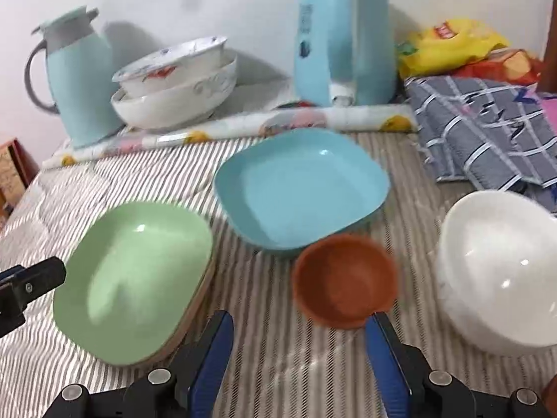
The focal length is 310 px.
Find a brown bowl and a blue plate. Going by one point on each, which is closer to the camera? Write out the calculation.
Brown bowl: pixel (344, 282), depth: about 22.1 cm
Blue plate: pixel (301, 187), depth: about 29.0 cm
Comparison: 22.1 < 29.0
Answer: brown bowl
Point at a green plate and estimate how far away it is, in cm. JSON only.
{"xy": [133, 279], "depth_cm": 24.0}
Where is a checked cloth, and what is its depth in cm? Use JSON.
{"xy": [513, 134], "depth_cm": 27.0}
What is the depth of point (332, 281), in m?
0.221
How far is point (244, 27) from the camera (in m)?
0.416
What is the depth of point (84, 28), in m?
0.305
